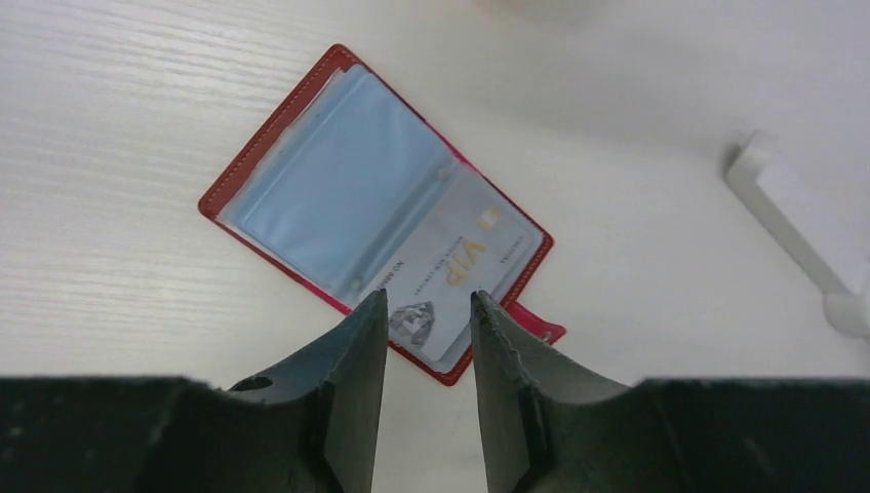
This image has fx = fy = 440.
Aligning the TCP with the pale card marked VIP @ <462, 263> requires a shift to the right.
